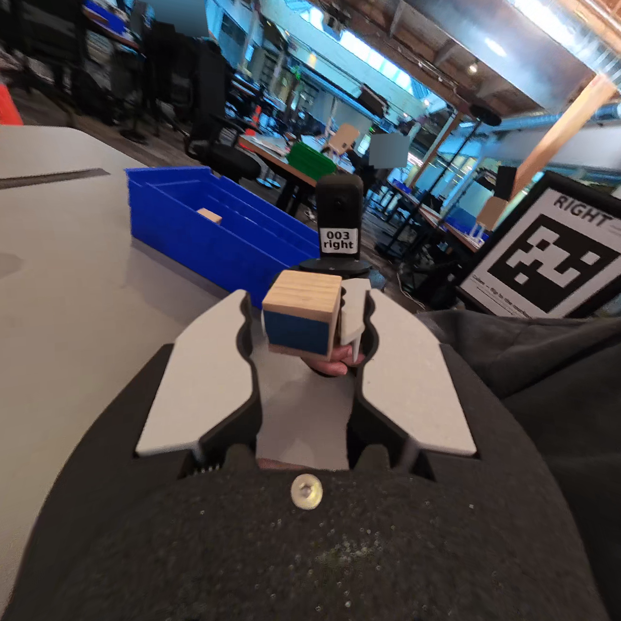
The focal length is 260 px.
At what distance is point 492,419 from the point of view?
66 mm

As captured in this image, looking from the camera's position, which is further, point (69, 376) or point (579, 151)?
point (579, 151)

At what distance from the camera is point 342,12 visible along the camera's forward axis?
493.9cm

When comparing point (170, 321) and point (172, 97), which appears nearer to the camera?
point (170, 321)

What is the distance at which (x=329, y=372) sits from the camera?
27.4 centimetres

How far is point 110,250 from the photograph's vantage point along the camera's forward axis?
14.89 inches

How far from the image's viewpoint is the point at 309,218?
11.249ft

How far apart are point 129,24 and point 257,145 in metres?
1.88

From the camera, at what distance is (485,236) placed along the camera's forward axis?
8.500 feet

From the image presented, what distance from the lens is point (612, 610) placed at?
0.664 feet

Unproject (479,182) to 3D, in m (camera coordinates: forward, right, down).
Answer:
(2.507, 1.626, -1.234)

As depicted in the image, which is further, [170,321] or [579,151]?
[579,151]

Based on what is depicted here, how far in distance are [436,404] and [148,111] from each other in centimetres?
464.6

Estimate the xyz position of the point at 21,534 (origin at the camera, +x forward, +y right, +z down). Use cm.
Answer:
(16.3, -18.1, 14.0)

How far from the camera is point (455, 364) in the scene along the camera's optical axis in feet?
0.27

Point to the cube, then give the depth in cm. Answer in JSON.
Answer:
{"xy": [299, 312], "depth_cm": 13.9}

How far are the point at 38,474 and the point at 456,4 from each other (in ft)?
15.34

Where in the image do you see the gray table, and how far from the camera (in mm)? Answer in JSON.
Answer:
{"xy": [67, 268], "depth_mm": 321}

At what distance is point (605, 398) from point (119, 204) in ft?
2.47

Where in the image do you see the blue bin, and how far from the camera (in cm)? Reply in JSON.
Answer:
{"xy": [201, 242], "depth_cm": 39.1}
